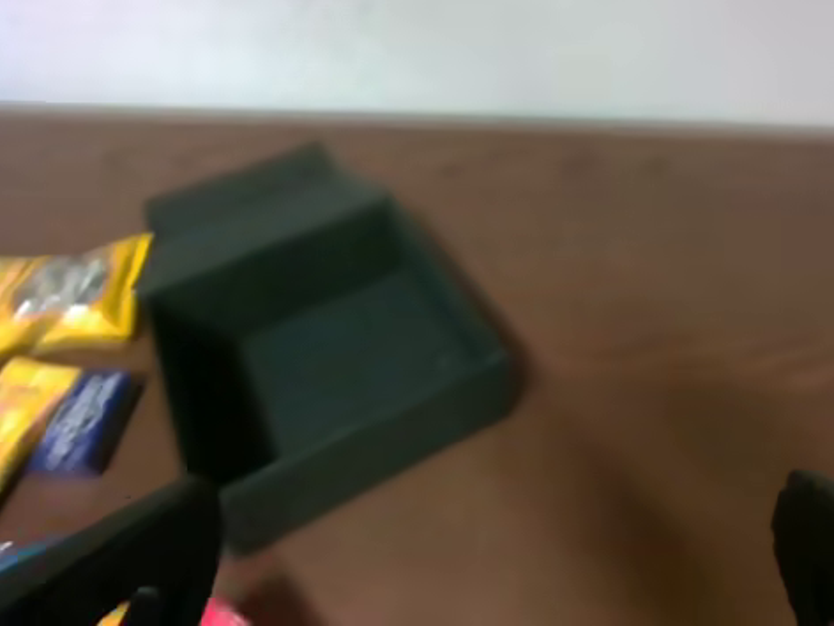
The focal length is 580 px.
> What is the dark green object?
An open, empty box
> If you want to line up with the container at pixel (333, 377), is it a left or a right move?
left
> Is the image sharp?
No, it's blurry
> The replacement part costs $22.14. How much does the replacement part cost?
The replacement part costs $22.14.
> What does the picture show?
A blurry view of an open dark green box on a brown wooden surface, with colorful packets to the left and black gripper fingers at the bottom edges.
> how much further forward from the jaw tips to the container at pixel (333, 377)
(in metres)
0.307 m
